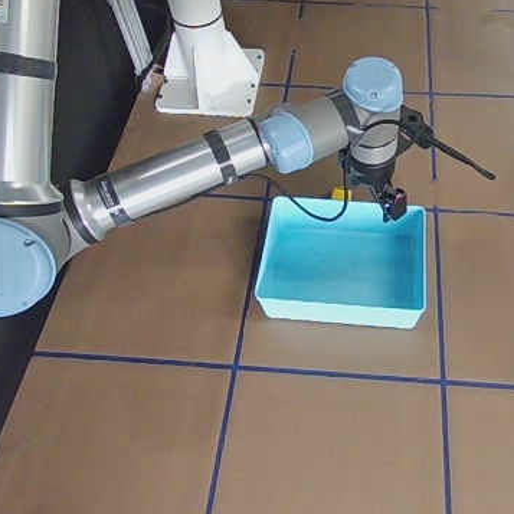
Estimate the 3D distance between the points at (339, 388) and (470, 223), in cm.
48.2
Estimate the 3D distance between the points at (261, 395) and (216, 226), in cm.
40.3
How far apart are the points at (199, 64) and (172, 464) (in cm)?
92.5
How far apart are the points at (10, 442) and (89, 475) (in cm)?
16.6
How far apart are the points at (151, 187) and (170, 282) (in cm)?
43.1
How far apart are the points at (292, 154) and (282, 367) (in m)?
0.510
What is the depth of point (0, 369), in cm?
109.6
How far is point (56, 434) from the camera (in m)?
0.956
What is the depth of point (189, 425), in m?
0.962
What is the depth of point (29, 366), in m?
1.029
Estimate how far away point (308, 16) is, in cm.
166.5
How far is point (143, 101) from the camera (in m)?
1.444
